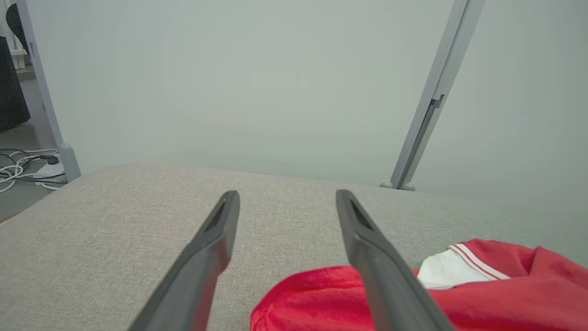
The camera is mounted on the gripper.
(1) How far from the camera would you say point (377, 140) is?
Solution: 676 millimeters
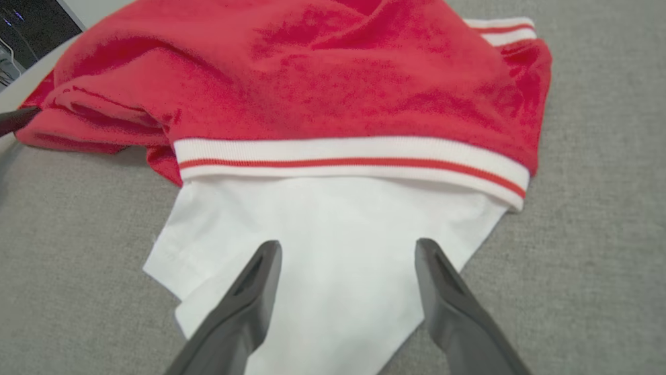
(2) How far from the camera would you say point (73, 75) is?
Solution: 231 millimeters
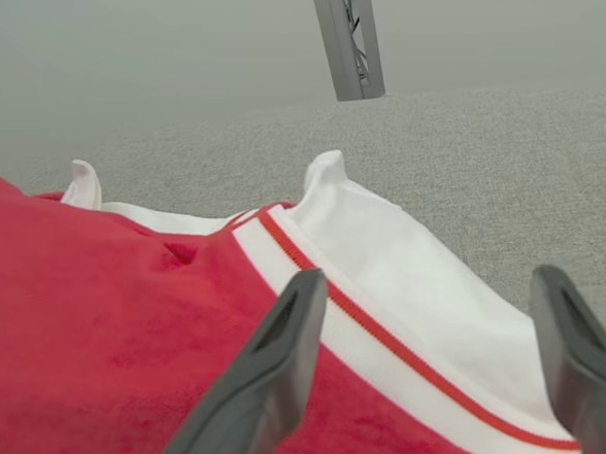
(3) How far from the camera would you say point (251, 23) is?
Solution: 654 millimeters
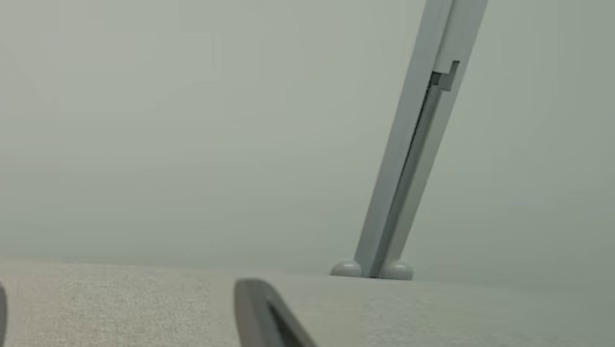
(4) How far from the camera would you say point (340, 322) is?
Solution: 406 millimeters
